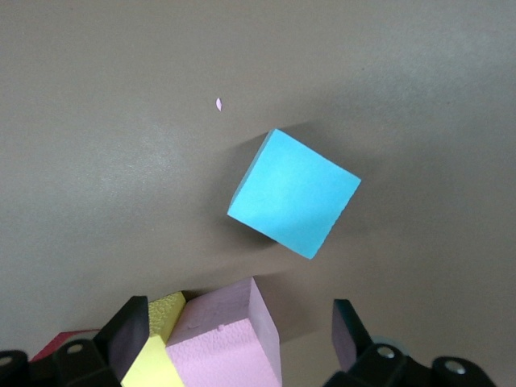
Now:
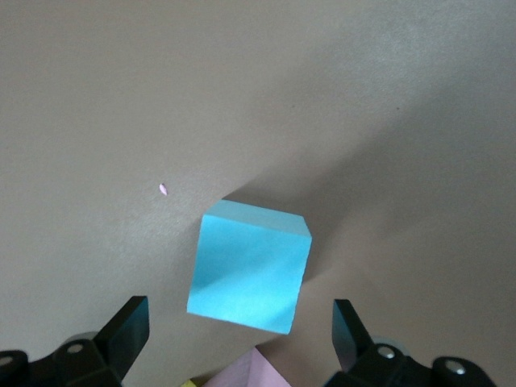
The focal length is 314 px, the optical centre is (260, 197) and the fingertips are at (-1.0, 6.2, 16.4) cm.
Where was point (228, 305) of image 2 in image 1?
[267, 219]
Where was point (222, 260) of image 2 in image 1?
[276, 177]
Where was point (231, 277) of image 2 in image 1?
[279, 194]
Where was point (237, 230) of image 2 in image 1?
[299, 153]
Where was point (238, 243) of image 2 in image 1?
[296, 165]
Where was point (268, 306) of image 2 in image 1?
[302, 230]
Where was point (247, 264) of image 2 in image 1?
[298, 186]
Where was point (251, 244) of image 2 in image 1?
[308, 170]
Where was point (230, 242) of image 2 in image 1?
[289, 162]
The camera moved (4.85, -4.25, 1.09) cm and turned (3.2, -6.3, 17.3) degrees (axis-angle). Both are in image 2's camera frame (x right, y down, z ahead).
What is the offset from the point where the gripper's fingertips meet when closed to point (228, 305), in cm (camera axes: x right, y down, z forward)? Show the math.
Same point in image 1: (267, 219)
Lens distortion: small
Without the rotation = (267, 219) rotated by (-3.2, 6.3, -17.3) degrees = (310, 228)
Shift in x = 310 - 228 = 82 px
Pixels from centre = 310 - 260 = 50 px
Depth = (focal length * move right - pixels from centre * move ahead) / shift = (314 * 4.85 - 50 * 1.09) / 82 = (1522.9 - 54.5) / 82 = 1468.4 / 82 = 17.9 cm
Right of the camera = (x - centre x) * depth / focal length = (228 - 260) * 17.9 / 314 = -1.8 cm
Down from the camera = (y - centre y) * depth / focal length = (305 - 197) * 17.9 / 314 = 6.2 cm
Offset = (right, down, depth) - fingertips = (-1.8, 6.2, 17.9) - (-1.0, 6.2, 16.4) = (-0.8, 0.0, 1.5) cm
Between the fingers? maybe
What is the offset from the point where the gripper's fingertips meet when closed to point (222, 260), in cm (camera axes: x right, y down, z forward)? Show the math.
Same point in image 1: (276, 177)
Lens distortion: small
Without the rotation = (276, 177) rotated by (-3.2, 6.3, -17.3) degrees = (306, 185)
Shift in x = 306 - 222 = 84 px
Pixels from centre = 306 - 260 = 46 px
Depth = (focal length * move right - pixels from centre * move ahead) / shift = (314 * 4.85 - 46 * 1.09) / 84 = (1522.9 - 50.14) / 84 = 1472.76 / 84 = 17.5 cm
Right of the camera = (x - centre x) * depth / focal length = (222 - 260) * 17.5 / 314 = -2.1 cm
Down from the camera = (y - centre y) * depth / focal length = (260 - 197) * 17.5 / 314 = 3.5 cm
Offset = (right, down, depth) - fingertips = (-2.1, 3.5, 17.5) - (-1.0, 6.2, 16.4) = (-1.1, -2.7, 1.1) cm
Between the fingers? no
